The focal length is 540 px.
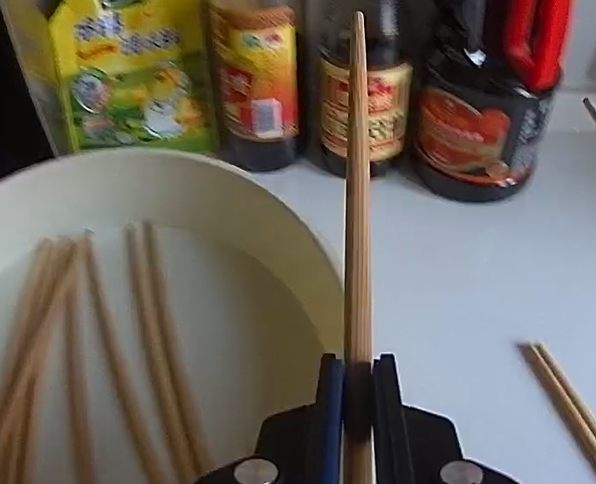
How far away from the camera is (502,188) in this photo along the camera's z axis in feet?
1.217

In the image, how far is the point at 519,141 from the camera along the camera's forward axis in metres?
0.339

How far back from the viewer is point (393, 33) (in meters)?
0.324

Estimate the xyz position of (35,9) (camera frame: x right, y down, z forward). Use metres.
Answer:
(-0.202, -0.172, 0.340)

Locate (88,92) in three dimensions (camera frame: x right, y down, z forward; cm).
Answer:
(-17.2, -11.9, 39.8)

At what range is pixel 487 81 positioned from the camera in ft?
1.030

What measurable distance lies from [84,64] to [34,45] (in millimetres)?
48

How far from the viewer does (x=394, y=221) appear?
14.87 inches

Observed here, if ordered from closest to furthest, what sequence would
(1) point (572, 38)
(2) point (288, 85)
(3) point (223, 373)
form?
(3) point (223, 373) → (2) point (288, 85) → (1) point (572, 38)

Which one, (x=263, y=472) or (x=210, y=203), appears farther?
(x=210, y=203)

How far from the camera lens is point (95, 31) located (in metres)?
0.373

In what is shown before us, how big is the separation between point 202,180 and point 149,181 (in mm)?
39

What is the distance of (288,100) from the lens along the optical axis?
1.201ft

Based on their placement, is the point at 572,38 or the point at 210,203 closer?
the point at 210,203

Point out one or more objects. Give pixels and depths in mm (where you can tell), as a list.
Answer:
- large dark bottle (496, 27): 299 mm
- yellow pouch (133, 52): 387 mm
- wooden chopstick (359, 193)
- white counter (532, 279): 337 mm

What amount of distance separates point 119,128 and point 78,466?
269 mm

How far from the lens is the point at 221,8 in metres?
0.320

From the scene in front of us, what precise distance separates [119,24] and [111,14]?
0.011m
